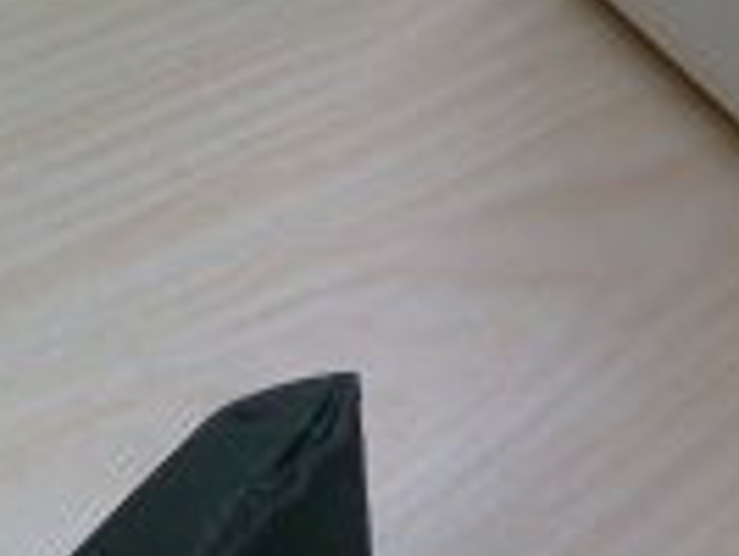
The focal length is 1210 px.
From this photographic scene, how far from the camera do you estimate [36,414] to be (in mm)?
194

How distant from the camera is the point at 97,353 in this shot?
0.200 meters

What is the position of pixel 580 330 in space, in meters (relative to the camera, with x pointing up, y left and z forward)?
(-0.008, -0.034, 0.194)

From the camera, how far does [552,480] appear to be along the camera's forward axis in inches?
7.03

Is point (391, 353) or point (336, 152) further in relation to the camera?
point (336, 152)

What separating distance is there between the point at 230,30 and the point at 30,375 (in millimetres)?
78

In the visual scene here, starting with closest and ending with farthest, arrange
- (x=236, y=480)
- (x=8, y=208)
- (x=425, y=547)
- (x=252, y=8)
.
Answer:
(x=236, y=480) → (x=425, y=547) → (x=8, y=208) → (x=252, y=8)

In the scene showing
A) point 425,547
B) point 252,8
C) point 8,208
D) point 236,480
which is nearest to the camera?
point 236,480

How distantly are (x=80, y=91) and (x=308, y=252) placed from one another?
2.16 inches

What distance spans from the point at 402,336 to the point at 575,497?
0.039 meters

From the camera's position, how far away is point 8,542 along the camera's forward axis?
0.597 ft

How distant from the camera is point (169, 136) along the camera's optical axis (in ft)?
0.742

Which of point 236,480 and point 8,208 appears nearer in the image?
point 236,480

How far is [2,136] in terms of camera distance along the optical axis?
0.229m

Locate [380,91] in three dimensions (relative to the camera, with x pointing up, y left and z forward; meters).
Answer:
(0.034, -0.003, 0.230)

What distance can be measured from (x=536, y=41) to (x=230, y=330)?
0.083 metres

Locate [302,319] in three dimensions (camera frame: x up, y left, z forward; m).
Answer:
(-0.007, 0.010, 0.201)

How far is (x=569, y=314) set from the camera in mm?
196

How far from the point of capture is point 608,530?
17.2 centimetres

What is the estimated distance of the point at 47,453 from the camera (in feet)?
0.623

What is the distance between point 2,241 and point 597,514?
0.106 m
